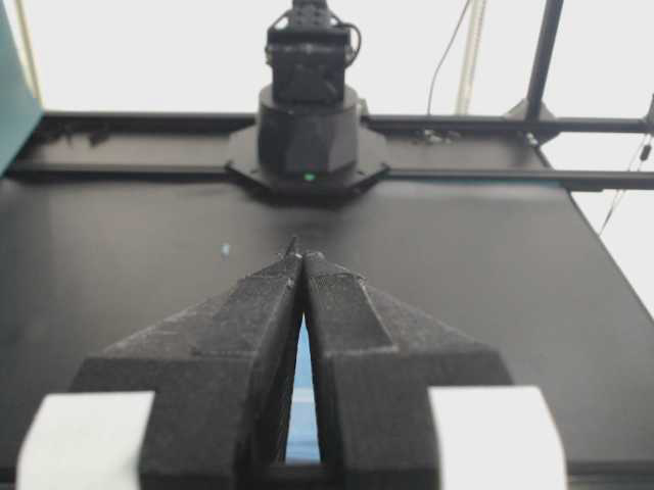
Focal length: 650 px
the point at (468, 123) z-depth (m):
0.882
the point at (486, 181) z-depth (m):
0.753
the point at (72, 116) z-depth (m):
0.887
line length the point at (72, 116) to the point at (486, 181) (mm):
557
